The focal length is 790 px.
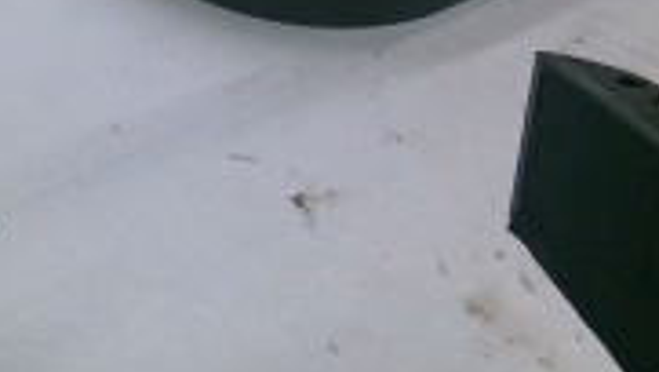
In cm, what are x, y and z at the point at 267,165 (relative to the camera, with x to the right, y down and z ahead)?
(-1.8, -0.6, 22.5)

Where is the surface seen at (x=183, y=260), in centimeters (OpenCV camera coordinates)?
(-3.7, 1.9, 19.7)

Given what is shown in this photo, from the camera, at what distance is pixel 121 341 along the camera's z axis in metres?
0.18

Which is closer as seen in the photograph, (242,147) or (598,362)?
(598,362)

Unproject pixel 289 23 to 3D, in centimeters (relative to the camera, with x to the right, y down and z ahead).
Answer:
(-1.4, -5.6, 27.4)

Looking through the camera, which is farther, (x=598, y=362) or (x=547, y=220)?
(x=598, y=362)

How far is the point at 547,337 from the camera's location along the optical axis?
203mm

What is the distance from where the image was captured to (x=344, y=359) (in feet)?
0.61

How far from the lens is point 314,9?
269 millimetres

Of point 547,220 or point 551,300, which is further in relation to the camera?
point 551,300

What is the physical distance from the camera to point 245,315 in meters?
0.19

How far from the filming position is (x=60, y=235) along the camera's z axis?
0.19 m

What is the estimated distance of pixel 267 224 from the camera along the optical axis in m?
0.21

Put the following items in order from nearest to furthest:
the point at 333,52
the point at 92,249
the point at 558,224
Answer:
the point at 558,224, the point at 92,249, the point at 333,52

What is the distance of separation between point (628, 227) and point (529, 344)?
11.1 centimetres

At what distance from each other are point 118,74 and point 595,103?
174mm

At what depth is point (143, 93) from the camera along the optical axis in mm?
236

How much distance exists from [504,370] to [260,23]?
13.8 centimetres

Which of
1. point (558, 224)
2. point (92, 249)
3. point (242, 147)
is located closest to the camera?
point (558, 224)

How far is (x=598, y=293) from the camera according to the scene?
101 millimetres

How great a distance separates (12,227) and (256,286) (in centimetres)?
6.3

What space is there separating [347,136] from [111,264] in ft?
0.27

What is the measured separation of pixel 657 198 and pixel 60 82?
0.19 metres
